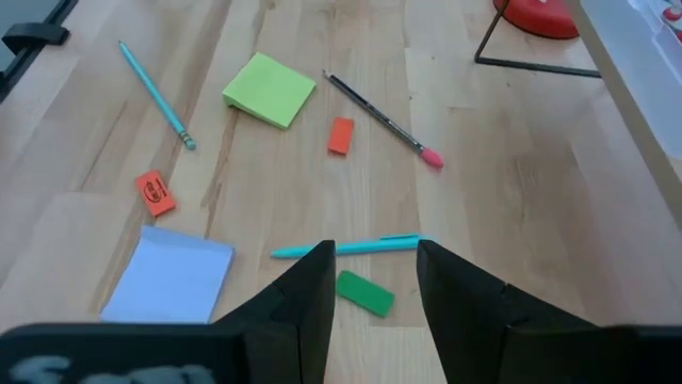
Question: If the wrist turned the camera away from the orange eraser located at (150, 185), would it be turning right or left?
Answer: Right

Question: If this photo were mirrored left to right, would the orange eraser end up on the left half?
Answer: No

